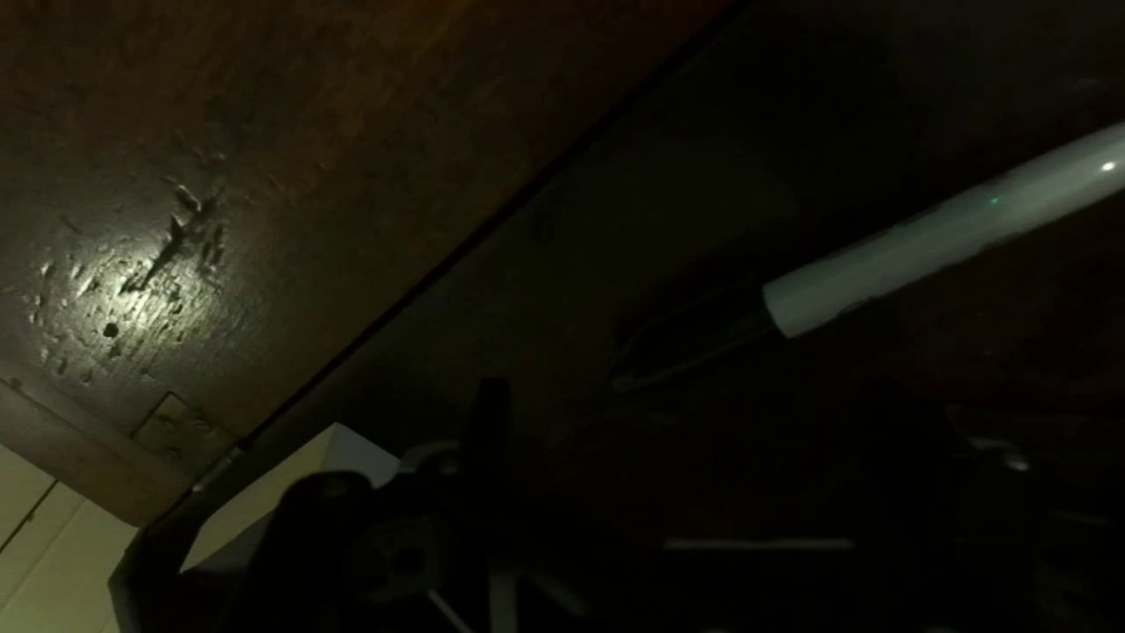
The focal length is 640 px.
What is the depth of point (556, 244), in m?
0.178
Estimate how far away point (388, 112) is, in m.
0.160
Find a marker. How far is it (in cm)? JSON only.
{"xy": [941, 233], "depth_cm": 14.9}
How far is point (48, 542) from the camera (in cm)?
62.9
